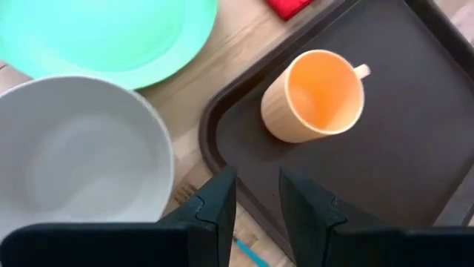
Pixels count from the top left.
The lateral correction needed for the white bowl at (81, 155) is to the left.
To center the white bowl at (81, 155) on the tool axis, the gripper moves 18.2 centimetres left and 5.4 centimetres down.
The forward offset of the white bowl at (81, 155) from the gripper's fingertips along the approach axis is 13.9 centimetres.
